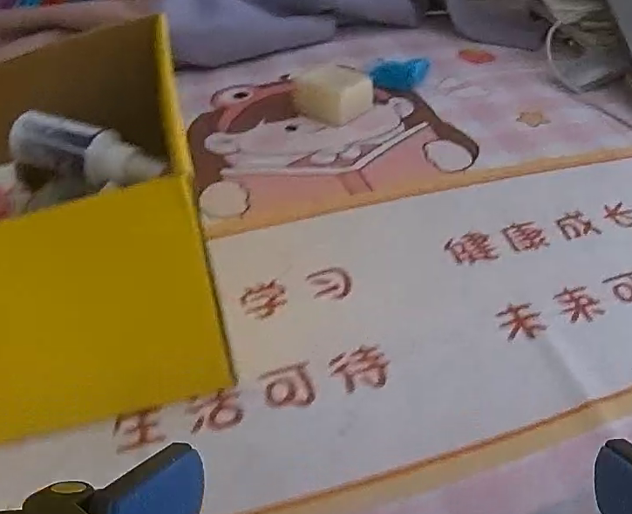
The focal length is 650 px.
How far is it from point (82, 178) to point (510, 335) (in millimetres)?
255

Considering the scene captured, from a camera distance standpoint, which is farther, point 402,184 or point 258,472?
point 402,184

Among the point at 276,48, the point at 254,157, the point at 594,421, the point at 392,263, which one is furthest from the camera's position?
the point at 276,48

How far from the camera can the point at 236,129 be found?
19.92 inches

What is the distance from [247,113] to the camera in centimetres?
52.6

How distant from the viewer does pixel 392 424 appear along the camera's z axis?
0.922 feet

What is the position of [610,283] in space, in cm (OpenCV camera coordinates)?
(16.6, 1.4, 34.2)

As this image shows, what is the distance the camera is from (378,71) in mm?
548

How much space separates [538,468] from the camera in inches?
10.10

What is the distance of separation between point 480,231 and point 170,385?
0.671 ft

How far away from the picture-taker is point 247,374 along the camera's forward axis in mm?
310

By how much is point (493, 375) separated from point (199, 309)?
0.461 feet

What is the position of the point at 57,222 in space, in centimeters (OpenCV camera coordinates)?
(-9.4, -1.3, 22.3)

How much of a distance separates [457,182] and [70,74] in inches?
10.48

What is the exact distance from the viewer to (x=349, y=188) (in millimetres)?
428

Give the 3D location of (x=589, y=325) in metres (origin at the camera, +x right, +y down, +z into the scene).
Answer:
(0.142, 0.035, 0.318)

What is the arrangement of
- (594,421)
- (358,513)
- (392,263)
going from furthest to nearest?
(392,263), (594,421), (358,513)

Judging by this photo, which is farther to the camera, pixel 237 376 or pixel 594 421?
pixel 237 376

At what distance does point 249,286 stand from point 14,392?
14.4 cm

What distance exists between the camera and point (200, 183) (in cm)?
44.6

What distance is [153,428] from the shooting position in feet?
0.944

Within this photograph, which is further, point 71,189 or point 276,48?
point 276,48

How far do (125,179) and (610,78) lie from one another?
0.434 metres
